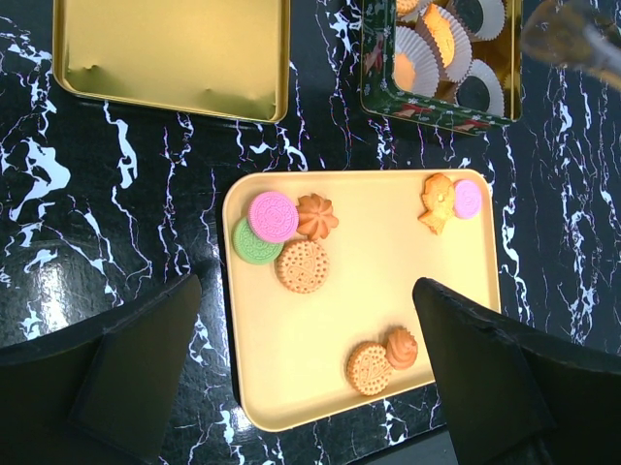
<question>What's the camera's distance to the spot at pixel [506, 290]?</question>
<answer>18.1 inches</answer>
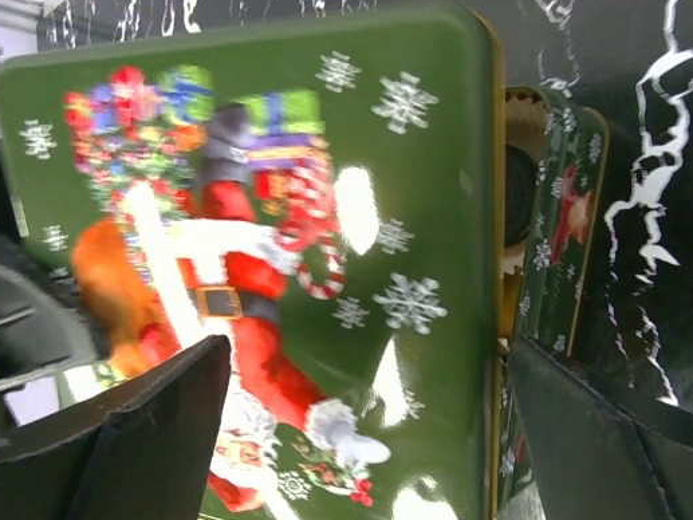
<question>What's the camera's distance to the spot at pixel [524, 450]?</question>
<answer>8.1 inches</answer>
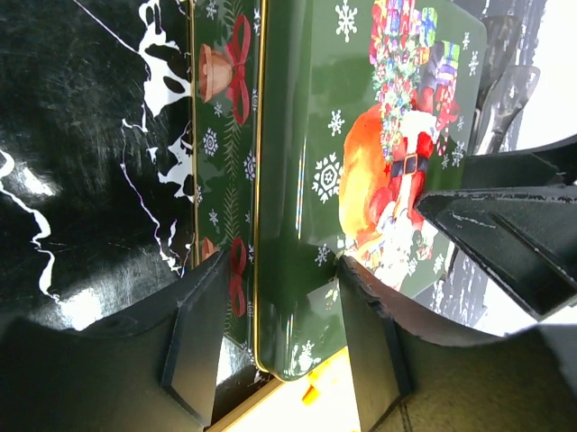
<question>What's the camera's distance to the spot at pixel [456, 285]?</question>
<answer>20.7 inches</answer>
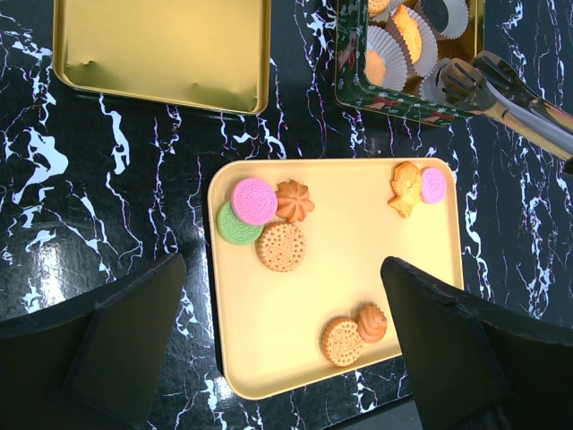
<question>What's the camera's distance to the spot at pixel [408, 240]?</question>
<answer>16.3 inches</answer>
